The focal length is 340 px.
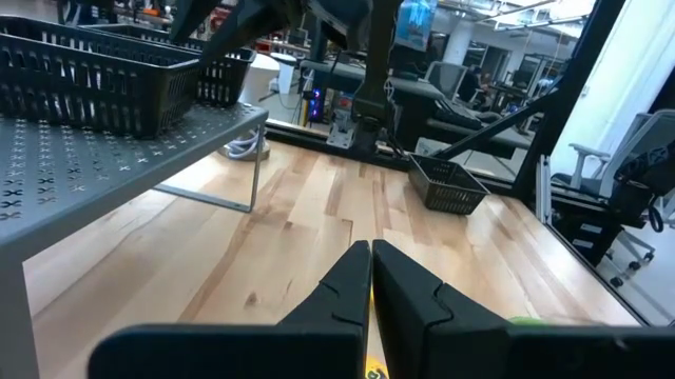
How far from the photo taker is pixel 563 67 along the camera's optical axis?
66.7cm

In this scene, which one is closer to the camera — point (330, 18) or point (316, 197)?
point (330, 18)

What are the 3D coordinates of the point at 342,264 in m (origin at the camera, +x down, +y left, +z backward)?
(0.018, 0.000, -0.085)

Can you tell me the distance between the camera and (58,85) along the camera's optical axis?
0.757 ft

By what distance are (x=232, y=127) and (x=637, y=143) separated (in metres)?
2.062

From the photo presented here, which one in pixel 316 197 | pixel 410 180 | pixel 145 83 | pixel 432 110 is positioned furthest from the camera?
pixel 432 110

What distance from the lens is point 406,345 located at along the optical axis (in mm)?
70

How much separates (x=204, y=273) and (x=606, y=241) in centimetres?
87.5

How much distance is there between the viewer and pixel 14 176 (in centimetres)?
17.0

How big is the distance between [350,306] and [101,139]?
24.4 centimetres

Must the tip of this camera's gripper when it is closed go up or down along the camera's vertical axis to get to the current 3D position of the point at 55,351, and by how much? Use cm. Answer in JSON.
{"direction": "down", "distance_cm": 9.0}

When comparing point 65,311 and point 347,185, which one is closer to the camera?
point 65,311

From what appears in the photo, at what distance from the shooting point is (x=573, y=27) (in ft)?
10.005

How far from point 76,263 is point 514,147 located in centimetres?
91.5

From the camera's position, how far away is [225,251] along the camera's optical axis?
37.1 cm

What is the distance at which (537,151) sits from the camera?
0.722 m

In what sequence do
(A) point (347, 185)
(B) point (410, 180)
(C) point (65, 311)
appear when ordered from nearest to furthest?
(C) point (65, 311) → (A) point (347, 185) → (B) point (410, 180)

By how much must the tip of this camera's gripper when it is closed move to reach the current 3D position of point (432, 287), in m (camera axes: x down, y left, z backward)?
(0.001, -0.009, 0.038)

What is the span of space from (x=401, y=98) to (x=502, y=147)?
0.352m

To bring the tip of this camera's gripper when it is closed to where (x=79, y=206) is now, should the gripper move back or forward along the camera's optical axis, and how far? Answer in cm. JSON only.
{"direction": "forward", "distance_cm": 5.2}

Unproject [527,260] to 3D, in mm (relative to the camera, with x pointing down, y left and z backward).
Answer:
(99, -276, -500)

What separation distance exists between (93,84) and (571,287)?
0.565 metres

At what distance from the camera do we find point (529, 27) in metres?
3.097

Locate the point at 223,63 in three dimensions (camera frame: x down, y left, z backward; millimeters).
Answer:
(-136, 123, -357)

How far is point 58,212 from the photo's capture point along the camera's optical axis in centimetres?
15.3

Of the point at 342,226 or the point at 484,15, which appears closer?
the point at 342,226

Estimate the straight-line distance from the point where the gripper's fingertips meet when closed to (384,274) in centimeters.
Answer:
2.5
